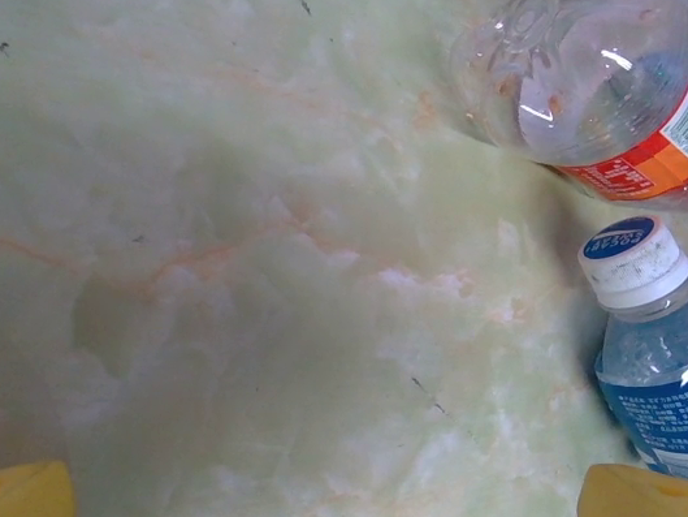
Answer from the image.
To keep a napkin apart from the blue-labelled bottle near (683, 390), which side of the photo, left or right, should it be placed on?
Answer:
Left.
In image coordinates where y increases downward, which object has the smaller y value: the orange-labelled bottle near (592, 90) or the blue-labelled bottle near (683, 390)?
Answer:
The orange-labelled bottle.
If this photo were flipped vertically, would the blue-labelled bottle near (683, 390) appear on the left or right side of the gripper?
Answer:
Right.
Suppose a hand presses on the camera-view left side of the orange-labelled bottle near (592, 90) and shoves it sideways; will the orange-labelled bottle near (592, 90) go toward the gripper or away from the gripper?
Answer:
Away from the gripper.
